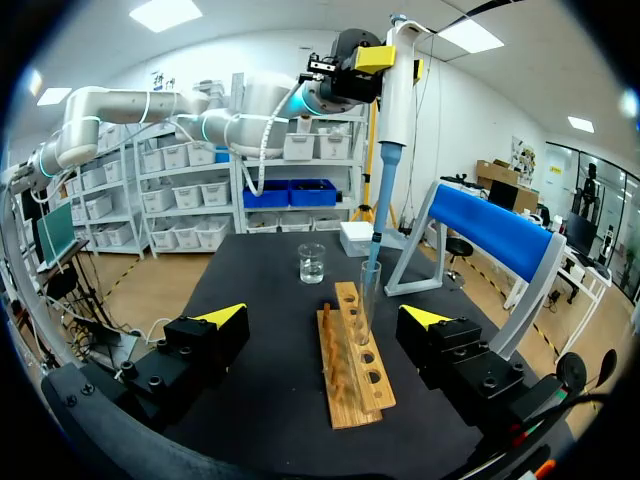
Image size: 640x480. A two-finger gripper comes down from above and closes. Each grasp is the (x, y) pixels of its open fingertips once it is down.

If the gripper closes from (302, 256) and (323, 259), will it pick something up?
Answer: No

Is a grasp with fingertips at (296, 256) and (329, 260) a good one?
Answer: Yes

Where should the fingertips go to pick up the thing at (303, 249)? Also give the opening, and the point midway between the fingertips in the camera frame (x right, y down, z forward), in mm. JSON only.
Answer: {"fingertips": [[294, 259], [329, 259]], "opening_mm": 84, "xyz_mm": [-31, 62, 513]}

